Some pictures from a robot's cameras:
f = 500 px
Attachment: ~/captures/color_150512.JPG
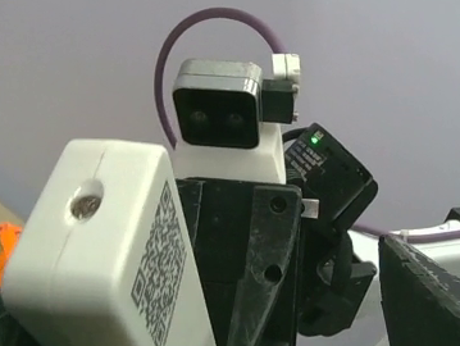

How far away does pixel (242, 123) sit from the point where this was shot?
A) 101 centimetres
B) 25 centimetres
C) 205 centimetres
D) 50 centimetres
B
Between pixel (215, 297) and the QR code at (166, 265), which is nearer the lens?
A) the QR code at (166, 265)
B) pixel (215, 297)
A
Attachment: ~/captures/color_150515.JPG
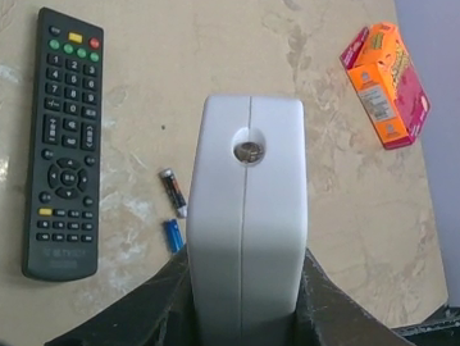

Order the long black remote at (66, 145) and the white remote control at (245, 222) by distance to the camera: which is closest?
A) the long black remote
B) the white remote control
B
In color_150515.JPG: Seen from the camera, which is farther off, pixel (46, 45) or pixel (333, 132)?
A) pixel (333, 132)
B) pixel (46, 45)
A
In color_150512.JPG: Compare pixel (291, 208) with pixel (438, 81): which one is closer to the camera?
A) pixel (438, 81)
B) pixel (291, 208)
B
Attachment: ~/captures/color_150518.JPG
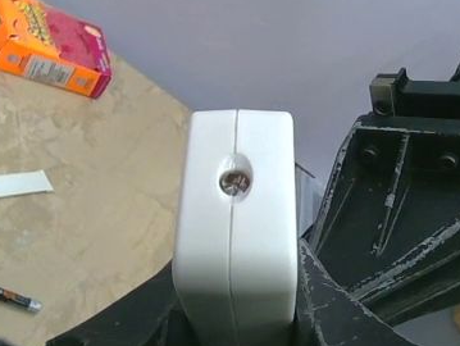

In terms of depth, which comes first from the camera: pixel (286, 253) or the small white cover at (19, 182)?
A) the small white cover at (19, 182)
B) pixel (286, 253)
B
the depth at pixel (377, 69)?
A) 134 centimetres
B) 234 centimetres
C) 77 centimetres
C
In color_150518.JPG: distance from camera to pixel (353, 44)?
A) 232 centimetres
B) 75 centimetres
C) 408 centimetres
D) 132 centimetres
B
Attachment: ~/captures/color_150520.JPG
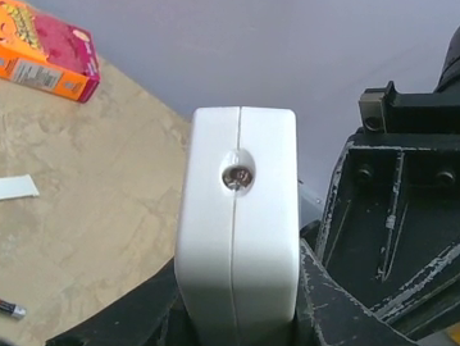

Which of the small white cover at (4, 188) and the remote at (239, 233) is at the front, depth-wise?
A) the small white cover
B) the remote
B
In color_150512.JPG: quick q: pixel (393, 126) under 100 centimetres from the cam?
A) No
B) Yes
B
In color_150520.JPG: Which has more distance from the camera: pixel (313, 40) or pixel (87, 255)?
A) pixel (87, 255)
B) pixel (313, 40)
B
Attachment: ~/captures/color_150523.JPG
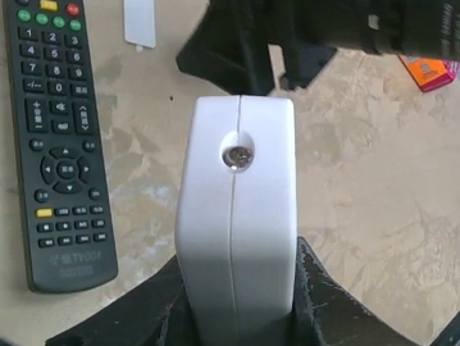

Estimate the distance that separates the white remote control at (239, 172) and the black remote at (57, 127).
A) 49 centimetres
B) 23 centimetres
B
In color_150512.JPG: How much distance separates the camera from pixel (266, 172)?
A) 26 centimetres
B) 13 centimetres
A
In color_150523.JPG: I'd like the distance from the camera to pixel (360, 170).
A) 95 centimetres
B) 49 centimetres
B
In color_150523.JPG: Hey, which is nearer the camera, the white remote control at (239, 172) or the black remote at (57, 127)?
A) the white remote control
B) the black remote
A
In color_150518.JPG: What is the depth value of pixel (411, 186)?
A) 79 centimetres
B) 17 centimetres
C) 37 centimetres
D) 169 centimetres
B
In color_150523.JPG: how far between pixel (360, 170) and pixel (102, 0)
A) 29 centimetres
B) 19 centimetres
A
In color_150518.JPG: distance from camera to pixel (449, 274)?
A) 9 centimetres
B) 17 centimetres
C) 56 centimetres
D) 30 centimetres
B
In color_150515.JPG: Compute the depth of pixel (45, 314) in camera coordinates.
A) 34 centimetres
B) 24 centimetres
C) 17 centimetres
A
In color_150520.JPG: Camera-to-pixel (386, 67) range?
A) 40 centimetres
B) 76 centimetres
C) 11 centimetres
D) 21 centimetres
B
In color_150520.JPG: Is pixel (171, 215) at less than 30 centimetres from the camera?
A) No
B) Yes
A
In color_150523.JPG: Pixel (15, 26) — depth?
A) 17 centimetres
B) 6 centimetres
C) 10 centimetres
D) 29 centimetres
D
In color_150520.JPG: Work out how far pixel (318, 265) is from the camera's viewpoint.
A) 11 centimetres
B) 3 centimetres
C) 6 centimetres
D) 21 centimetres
A
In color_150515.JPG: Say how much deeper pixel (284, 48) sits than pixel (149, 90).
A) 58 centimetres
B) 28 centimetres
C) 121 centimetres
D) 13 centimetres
D
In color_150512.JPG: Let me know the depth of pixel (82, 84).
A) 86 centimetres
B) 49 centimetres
A
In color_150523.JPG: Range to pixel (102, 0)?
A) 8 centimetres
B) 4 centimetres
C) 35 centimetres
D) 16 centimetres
C
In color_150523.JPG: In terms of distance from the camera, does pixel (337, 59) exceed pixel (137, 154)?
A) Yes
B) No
A
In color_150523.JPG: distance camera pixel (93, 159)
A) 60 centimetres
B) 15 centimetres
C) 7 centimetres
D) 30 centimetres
D
